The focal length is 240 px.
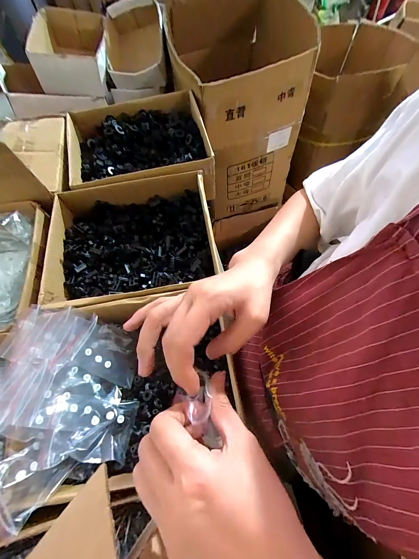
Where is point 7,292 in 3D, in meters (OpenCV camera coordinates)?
(-0.351, 0.022, 0.421)

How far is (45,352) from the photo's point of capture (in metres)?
0.352

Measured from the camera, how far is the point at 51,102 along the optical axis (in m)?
0.658

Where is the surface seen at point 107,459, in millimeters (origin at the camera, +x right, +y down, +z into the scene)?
(-137, 242, 327)

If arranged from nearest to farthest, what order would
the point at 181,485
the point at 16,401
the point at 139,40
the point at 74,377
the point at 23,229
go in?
the point at 181,485 → the point at 16,401 → the point at 74,377 → the point at 23,229 → the point at 139,40

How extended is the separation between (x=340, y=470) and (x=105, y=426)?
296mm

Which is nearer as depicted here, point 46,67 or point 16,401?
point 16,401

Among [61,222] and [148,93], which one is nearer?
[61,222]

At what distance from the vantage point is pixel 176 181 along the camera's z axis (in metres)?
0.503

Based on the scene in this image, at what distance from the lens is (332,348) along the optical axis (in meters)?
0.204

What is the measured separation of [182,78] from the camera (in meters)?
0.567

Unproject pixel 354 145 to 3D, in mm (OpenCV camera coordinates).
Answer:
(555, -515, 929)

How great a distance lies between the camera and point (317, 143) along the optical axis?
91.4 cm

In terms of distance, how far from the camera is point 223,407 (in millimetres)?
207

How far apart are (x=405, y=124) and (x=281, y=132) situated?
2.018ft

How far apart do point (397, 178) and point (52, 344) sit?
44.7cm

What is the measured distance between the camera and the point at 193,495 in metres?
0.149

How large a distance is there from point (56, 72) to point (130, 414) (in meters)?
0.858

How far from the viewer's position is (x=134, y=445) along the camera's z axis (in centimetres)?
34.5

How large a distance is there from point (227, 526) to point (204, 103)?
726 millimetres

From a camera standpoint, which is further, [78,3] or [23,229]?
[78,3]

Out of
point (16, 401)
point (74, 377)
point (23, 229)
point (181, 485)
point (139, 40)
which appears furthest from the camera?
point (139, 40)

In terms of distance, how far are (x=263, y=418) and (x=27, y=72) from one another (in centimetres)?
107.3
